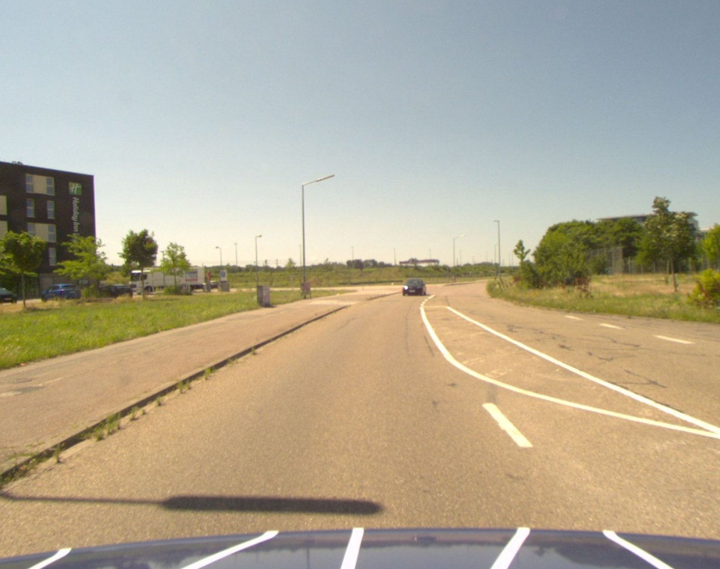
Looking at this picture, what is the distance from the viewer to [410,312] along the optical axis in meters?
23.1

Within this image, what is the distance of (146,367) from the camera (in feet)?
30.3

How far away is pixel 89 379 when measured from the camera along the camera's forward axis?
819cm

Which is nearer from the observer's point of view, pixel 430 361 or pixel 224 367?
pixel 224 367

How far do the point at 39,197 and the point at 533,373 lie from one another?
6866 centimetres

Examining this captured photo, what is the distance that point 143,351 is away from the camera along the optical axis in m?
11.3

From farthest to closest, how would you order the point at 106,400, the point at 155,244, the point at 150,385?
the point at 155,244, the point at 150,385, the point at 106,400

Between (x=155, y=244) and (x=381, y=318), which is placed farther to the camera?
(x=155, y=244)

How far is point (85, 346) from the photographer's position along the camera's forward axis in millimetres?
11300

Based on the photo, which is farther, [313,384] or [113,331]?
[113,331]

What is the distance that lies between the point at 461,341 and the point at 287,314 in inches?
389

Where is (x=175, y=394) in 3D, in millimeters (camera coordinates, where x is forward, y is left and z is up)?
(6970, 2628, -1572)

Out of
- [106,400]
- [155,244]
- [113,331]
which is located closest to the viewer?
[106,400]

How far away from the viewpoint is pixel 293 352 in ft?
36.7

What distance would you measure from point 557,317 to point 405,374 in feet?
43.9

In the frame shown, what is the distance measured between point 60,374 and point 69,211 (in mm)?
64648

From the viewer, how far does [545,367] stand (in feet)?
30.5

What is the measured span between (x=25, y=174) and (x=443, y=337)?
212ft

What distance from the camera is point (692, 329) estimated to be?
51.1ft

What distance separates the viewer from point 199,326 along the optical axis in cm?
1697

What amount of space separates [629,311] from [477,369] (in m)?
13.1

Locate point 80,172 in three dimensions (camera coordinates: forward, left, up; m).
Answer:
(65.17, 37.34, 14.91)

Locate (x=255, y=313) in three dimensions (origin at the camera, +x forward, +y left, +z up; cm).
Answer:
(2196, 470, -131)
